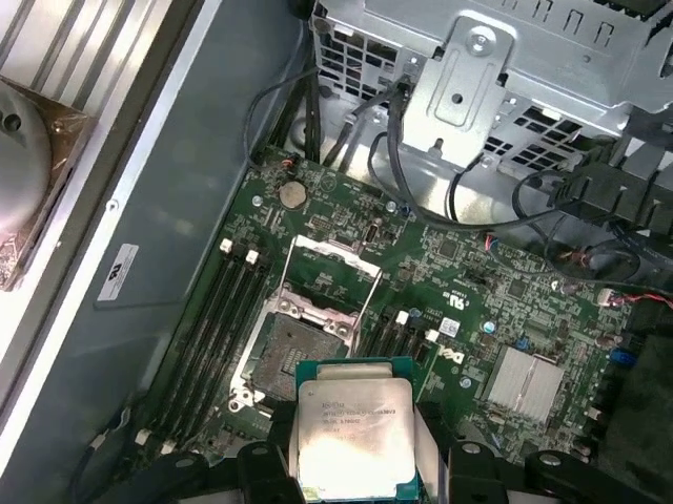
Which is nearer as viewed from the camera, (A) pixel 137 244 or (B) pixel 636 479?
(A) pixel 137 244

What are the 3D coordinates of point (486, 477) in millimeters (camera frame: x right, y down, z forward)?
(35, 51, 96)

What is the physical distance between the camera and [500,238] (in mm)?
320

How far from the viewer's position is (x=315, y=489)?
152mm

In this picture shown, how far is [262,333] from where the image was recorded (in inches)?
12.10

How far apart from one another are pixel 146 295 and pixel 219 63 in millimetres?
136

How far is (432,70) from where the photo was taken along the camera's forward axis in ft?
0.777

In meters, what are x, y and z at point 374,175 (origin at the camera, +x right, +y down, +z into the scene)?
(0.031, -0.062, 0.321)

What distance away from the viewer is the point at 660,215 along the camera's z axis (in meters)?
0.236

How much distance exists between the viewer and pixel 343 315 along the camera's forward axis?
296 mm

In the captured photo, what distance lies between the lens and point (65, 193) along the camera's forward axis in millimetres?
341

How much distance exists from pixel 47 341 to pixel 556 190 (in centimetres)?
28.5

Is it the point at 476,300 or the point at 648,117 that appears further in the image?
the point at 476,300

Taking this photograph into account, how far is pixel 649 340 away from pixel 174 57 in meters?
0.330

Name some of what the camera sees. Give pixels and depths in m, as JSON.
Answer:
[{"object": "cpu cover", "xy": [334, 276], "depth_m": 0.311}, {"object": "green motherboard", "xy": [463, 294], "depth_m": 0.309}, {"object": "metal drive cage", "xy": [494, 75], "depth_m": 0.236}]

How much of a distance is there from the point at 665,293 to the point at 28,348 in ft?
1.225

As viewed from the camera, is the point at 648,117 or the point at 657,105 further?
the point at 648,117

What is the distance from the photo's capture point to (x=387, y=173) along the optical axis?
0.329 metres
